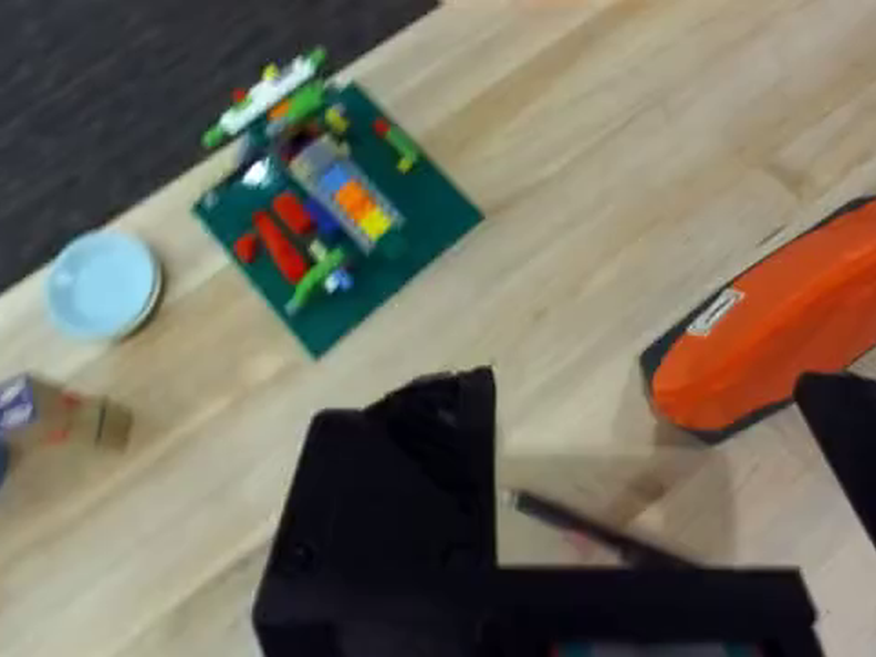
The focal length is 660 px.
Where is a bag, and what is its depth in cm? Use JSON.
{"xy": [822, 300], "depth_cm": 36.4}
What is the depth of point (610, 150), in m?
0.50
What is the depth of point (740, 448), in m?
0.44
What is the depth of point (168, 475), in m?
0.46
